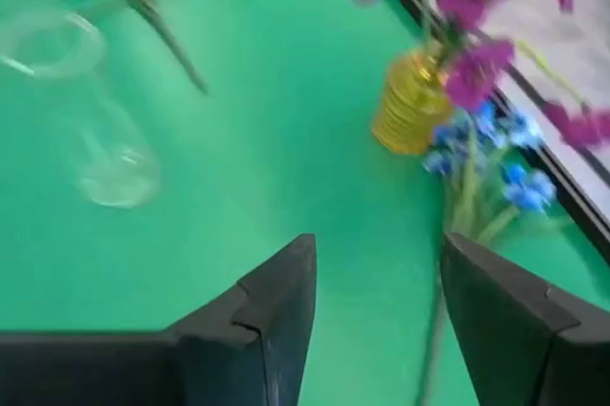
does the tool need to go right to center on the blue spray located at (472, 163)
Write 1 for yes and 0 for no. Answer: 1
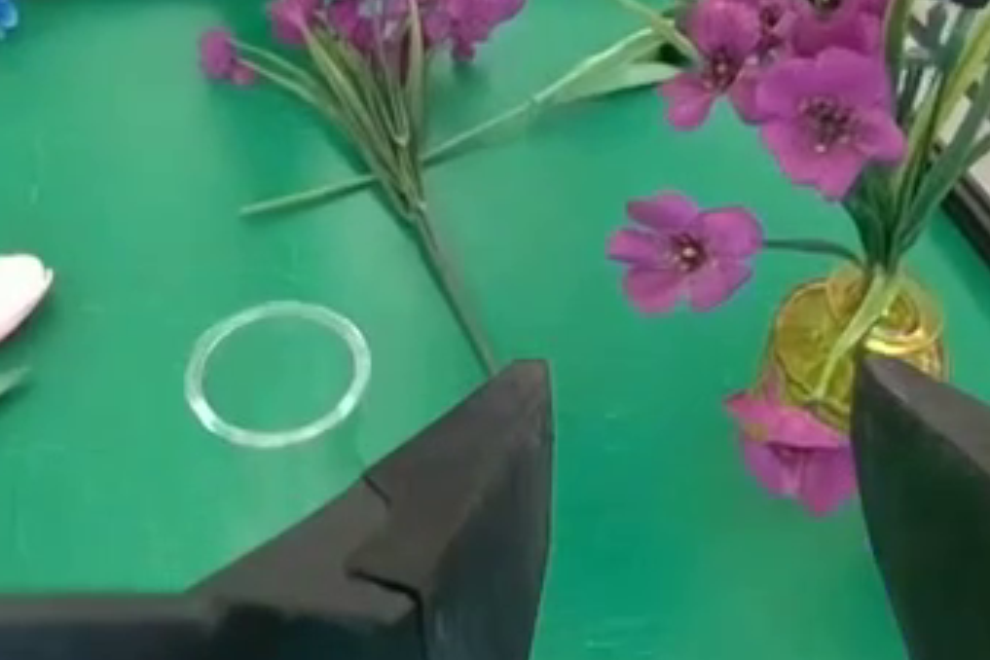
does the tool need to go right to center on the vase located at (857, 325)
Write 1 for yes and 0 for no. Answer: 1
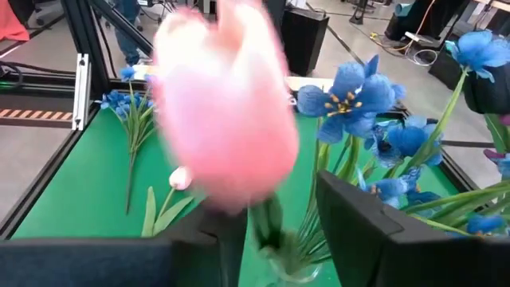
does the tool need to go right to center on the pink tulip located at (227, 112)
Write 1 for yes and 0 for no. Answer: 0
